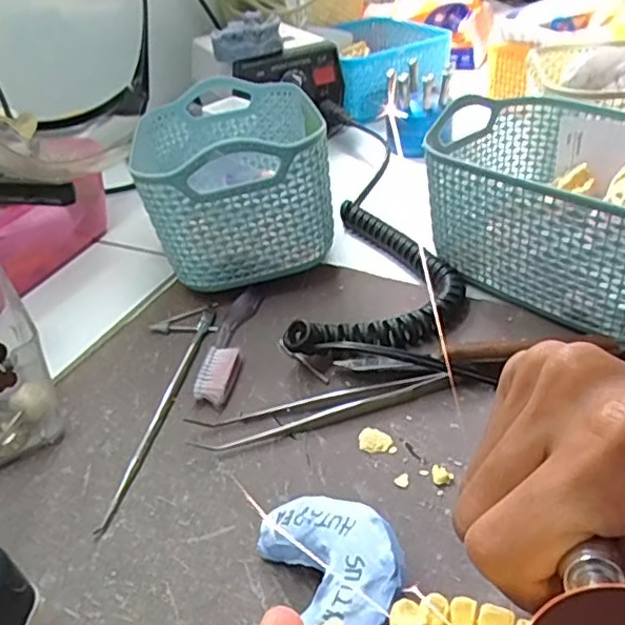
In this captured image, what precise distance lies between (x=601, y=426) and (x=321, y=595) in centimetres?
11.6

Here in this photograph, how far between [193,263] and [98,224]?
14.8cm

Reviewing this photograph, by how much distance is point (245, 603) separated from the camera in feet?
0.802

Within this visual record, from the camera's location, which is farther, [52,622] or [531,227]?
[531,227]

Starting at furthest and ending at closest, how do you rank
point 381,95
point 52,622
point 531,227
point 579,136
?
1. point 381,95
2. point 579,136
3. point 531,227
4. point 52,622

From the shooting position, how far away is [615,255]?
0.308 m

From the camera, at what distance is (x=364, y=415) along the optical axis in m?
0.313

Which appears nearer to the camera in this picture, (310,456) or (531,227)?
(310,456)

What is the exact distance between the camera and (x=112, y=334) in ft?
1.277

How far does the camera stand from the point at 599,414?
0.157 metres

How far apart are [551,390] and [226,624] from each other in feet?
0.491

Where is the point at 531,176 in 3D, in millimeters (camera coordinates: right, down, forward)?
(151, -94, 444)

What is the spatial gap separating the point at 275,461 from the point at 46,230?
0.245 metres

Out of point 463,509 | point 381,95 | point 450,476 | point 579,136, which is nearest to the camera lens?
point 463,509

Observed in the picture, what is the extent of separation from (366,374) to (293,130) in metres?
0.233

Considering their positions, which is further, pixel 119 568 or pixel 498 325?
pixel 498 325

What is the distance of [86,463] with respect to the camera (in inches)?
12.14

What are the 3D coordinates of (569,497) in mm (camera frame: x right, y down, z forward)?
(61, 44, 152)

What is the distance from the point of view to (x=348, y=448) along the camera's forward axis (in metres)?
0.300

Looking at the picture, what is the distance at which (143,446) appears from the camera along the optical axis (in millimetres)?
310

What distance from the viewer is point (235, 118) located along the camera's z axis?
49.1 centimetres

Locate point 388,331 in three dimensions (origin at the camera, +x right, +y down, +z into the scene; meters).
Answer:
(0.041, 0.010, 0.346)

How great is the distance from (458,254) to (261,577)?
22.1cm
